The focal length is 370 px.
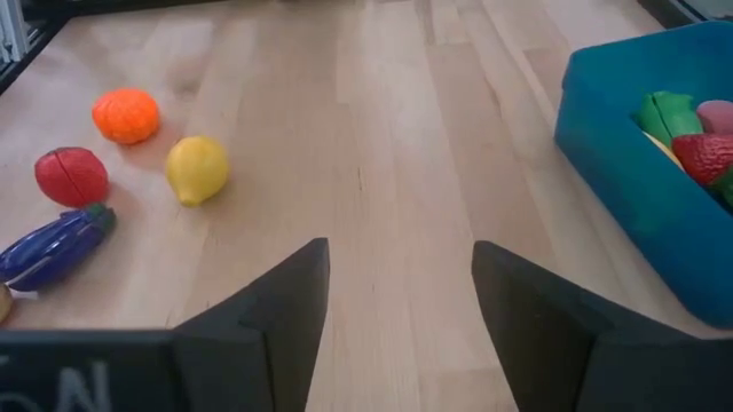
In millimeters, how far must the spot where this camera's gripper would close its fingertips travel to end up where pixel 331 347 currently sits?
128

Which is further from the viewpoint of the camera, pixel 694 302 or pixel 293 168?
pixel 293 168

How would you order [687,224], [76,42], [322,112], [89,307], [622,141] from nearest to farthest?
[687,224]
[622,141]
[89,307]
[322,112]
[76,42]

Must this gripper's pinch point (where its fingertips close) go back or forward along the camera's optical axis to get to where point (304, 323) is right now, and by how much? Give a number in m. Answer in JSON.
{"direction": "back", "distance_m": 0.033}

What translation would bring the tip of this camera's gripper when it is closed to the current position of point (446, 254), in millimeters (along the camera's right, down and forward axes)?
(42, 15, 136)

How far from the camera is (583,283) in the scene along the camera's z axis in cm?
22.5

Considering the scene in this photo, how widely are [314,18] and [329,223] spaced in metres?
0.307

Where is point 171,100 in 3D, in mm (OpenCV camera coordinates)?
(-198, -106, 378)

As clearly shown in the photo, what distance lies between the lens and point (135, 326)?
23.4cm

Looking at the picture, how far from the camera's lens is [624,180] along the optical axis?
232mm

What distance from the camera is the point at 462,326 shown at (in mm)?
217

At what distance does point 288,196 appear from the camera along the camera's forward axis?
28.7 centimetres

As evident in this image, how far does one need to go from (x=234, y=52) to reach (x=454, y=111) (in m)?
0.264

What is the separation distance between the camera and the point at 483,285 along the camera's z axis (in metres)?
0.099

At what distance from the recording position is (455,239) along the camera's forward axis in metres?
0.251

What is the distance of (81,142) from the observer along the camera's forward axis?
0.350 m

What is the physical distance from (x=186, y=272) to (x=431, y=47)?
0.319 metres

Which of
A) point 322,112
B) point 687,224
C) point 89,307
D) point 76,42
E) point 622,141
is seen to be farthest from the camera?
point 76,42

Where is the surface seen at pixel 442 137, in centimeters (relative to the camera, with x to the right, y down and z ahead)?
(6.4, -5.5, 31.1)

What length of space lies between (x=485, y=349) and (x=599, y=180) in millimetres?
144

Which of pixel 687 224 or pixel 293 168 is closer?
pixel 687 224

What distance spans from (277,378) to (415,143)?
267 mm

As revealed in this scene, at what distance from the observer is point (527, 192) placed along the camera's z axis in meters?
0.270

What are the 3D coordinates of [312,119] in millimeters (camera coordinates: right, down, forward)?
(-49, -77, 340)

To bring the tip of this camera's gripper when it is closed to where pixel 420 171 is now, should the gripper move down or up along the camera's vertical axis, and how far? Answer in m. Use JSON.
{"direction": "up", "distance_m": 0.044}

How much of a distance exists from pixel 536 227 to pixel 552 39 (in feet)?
0.787

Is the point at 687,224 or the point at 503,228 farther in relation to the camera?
the point at 503,228
